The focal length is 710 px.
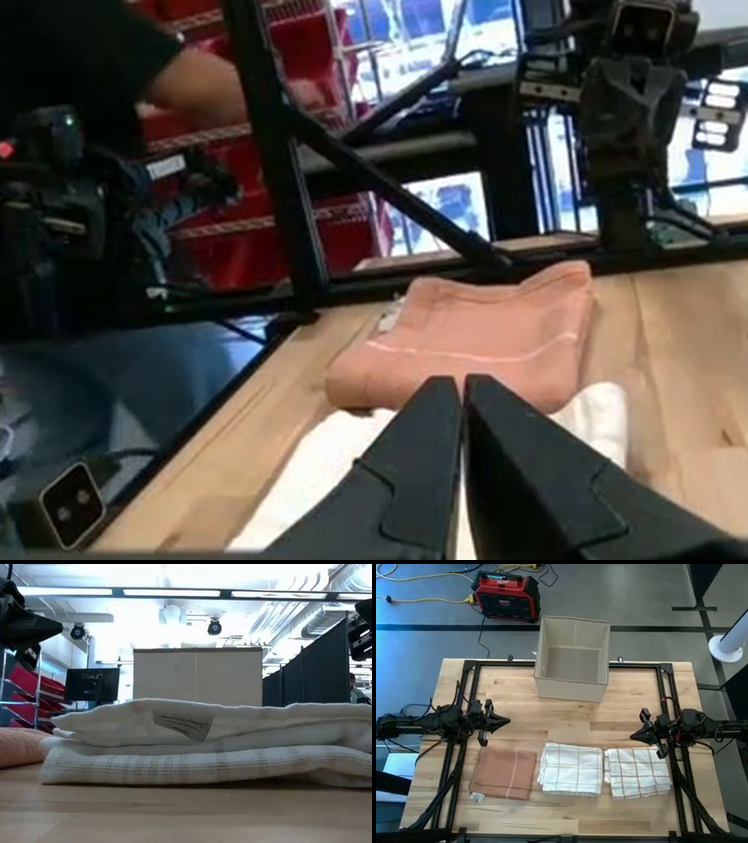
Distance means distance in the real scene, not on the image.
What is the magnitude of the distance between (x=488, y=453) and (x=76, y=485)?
442 millimetres

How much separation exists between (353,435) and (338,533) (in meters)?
0.450

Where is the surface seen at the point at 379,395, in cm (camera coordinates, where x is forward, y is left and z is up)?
(55.8, -0.5, -9.2)

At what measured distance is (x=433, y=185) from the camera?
3.799 ft

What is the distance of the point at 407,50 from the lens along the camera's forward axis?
9.500 feet

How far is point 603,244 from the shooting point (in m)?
0.740

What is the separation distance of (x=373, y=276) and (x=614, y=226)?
0.280 meters

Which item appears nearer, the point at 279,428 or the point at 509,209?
the point at 279,428

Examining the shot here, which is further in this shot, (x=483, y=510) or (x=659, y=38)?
(x=659, y=38)

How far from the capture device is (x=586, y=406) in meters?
0.458

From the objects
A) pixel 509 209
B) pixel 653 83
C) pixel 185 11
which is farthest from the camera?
pixel 185 11

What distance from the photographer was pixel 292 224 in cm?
79.2

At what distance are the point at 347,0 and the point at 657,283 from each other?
2.420 metres

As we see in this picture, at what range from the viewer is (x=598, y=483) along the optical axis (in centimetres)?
6.9

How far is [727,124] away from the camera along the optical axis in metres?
0.547

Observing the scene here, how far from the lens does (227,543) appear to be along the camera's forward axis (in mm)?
417

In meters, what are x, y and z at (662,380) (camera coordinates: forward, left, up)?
(0.482, -0.201, -0.070)

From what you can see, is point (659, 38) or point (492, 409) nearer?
point (492, 409)

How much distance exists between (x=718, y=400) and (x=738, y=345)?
8.1 cm

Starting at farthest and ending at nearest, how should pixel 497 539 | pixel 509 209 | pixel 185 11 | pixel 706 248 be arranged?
pixel 185 11 > pixel 509 209 > pixel 706 248 > pixel 497 539

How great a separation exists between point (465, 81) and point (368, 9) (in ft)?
6.352

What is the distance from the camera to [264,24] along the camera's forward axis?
750 mm

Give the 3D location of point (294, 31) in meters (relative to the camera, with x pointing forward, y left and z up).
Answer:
(2.706, 0.299, 0.948)
